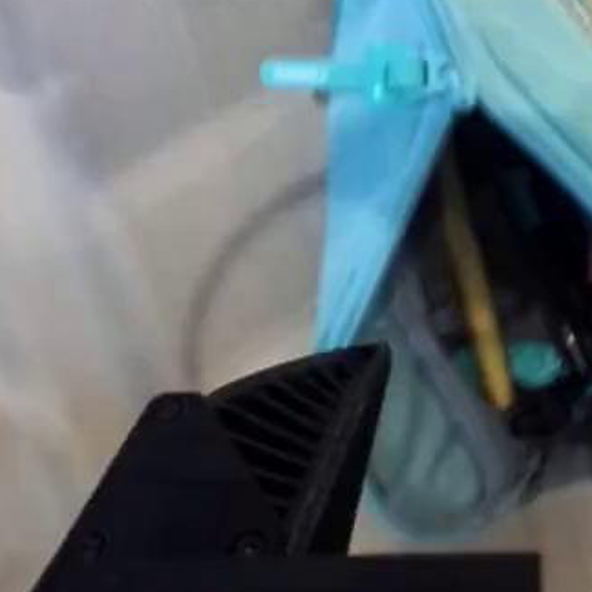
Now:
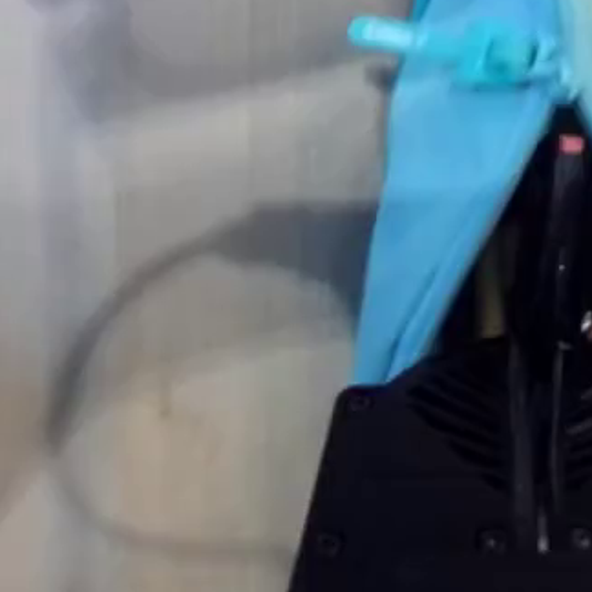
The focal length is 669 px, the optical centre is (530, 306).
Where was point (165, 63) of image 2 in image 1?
[137, 110]
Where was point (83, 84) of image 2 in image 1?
[75, 150]
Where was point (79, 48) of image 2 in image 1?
[62, 117]
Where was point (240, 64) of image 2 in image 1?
[201, 93]
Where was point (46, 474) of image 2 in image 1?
hidden
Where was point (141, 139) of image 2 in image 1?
[137, 186]
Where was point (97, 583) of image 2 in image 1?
hidden
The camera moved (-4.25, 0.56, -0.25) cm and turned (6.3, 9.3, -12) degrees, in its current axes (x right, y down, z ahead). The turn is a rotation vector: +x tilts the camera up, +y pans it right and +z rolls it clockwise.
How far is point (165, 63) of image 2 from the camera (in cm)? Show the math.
Match in image 1: (137, 110)
Lens distortion: small
Without the rotation = (137, 110) rotated by (-6.3, -9.3, 12) degrees = (41, 76)
Shift in x = 41 - 165 = -124 px
Pixels from centre = 41 - 530 = -489 px
Depth = (focal length * move right - pixels from centre * move ahead) / shift = (669 * (-4.25) - (-489) * (-0.25)) / (-124) = (-2843.25 - 122.25) / (-124) = -2965.5 / (-124) = 23.9 cm
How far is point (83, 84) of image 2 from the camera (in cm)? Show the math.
Match in image 1: (75, 150)
Lens distortion: small
Without the rotation = (75, 150) rotated by (-6.3, -9.3, 12) degrees = (-45, 99)
Shift in x = -45 - 83 = -128 px
Pixels from centre = -45 - 530 = -575 px
Depth = (focal length * move right - pixels from centre * move ahead) / shift = (669 * (-4.25) - (-575) * (-0.25)) / (-128) = (-2843.25 - 143.75) / (-128) = -2987 / (-128) = 23.3 cm
